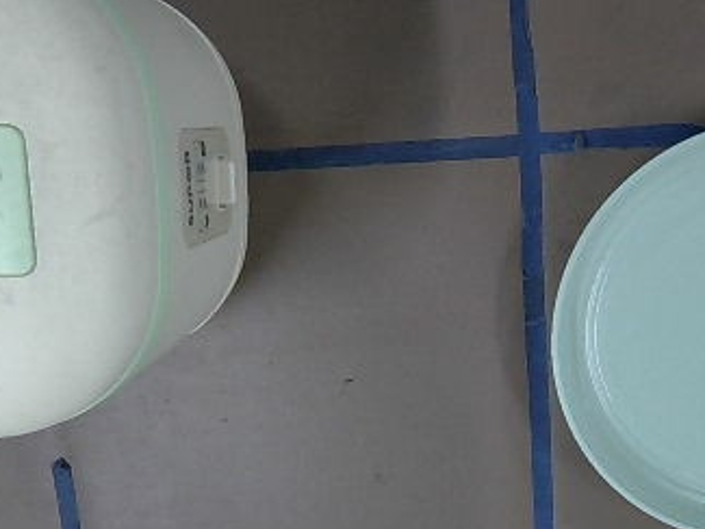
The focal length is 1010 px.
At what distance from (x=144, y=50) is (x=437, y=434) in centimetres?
24.1

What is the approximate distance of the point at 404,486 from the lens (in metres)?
0.507

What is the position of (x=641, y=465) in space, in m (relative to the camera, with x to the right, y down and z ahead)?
(0.140, 0.097, 0.474)

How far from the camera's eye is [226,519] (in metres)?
0.525

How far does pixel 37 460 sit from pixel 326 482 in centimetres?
15.0

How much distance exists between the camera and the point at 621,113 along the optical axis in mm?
465

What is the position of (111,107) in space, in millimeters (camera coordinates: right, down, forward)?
(-72, -47, 323)

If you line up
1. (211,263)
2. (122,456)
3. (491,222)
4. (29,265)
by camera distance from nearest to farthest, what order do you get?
(29,265) → (211,263) → (491,222) → (122,456)

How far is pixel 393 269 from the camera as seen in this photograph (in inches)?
19.41

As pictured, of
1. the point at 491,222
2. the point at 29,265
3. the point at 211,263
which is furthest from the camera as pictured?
the point at 491,222

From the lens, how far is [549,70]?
468mm

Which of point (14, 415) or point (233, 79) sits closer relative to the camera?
point (14, 415)

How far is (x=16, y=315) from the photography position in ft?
1.070

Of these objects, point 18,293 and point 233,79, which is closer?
point 18,293

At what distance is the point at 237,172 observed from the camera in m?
0.450

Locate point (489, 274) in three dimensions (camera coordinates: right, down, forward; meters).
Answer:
(0.066, 0.004, 0.486)

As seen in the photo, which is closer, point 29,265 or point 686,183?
point 29,265

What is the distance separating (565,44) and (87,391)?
263mm

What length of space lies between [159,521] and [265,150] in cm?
20.0

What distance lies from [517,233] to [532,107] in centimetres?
5.9

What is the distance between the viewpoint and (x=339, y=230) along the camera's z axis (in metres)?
0.494

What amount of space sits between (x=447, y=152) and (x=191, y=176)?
0.146 metres

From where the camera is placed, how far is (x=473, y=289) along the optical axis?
0.488m
